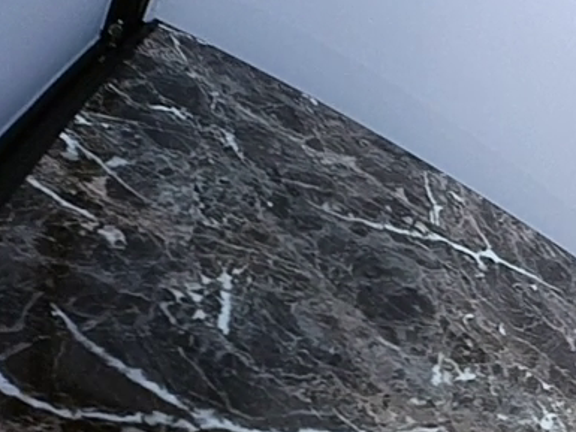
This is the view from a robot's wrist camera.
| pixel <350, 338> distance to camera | 30.2 centimetres |
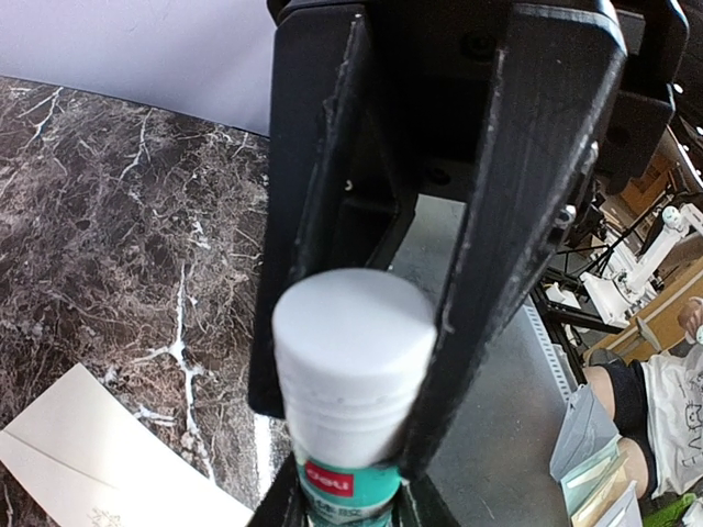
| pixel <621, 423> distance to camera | 65.6 centimetres |
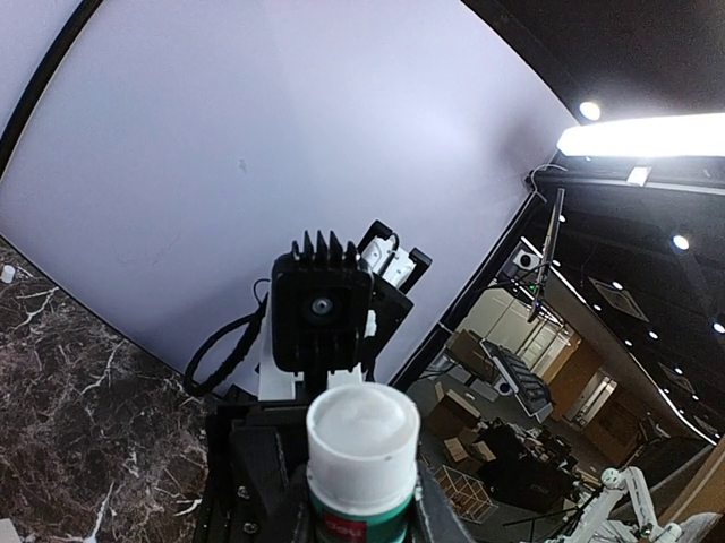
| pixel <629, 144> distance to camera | 45.4 centimetres |
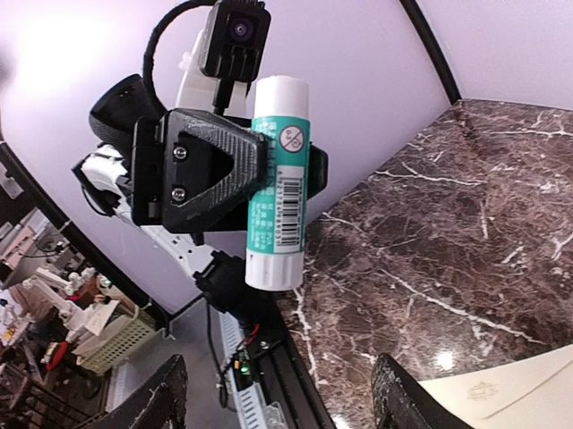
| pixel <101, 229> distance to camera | 62.5 centimetres |
